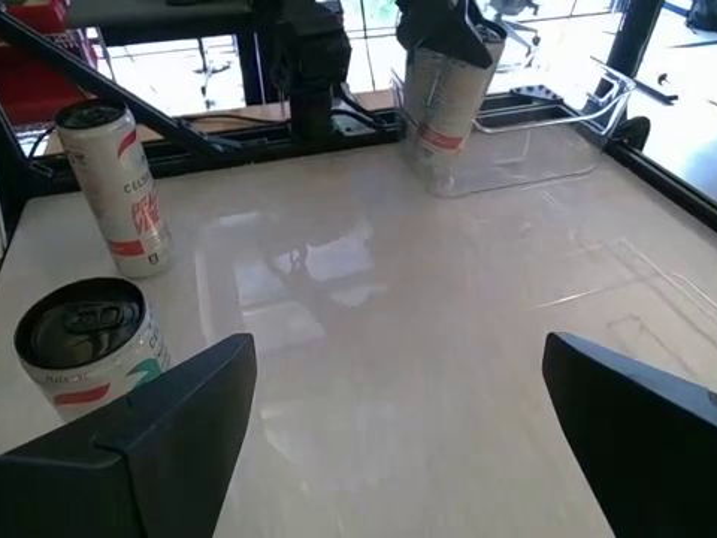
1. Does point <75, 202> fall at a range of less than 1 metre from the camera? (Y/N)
Y
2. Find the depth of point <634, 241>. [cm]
50.7 centimetres
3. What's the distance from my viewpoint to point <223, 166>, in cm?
62.6 centimetres
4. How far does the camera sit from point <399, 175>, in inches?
24.1 inches
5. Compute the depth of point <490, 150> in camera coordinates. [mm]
655 millimetres
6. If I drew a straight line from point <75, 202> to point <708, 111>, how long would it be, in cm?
317.1 centimetres
